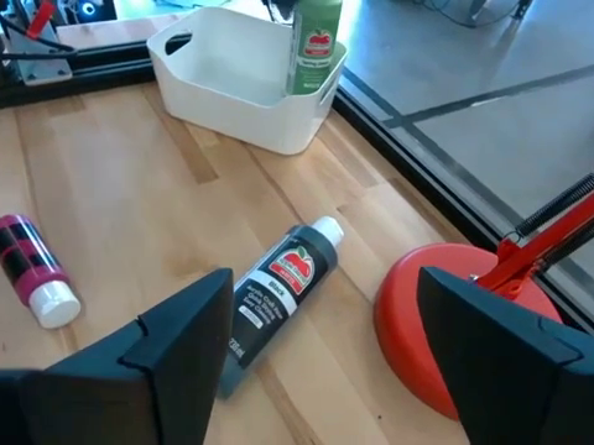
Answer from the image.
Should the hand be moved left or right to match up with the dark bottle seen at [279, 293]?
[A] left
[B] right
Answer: [A] left
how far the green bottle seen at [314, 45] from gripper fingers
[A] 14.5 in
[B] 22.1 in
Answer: [A] 14.5 in
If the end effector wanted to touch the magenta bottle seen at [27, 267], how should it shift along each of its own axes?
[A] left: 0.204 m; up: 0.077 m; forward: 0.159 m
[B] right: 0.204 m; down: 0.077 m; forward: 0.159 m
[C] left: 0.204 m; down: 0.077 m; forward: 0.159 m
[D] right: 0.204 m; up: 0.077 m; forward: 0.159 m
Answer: [C] left: 0.204 m; down: 0.077 m; forward: 0.159 m
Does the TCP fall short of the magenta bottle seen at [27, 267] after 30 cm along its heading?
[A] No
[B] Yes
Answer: [A] No
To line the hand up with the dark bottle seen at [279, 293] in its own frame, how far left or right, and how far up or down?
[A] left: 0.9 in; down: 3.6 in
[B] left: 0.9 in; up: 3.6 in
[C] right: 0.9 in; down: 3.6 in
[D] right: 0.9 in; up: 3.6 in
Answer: [A] left: 0.9 in; down: 3.6 in
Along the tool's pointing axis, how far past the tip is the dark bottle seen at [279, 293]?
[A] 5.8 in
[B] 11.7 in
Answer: [A] 5.8 in
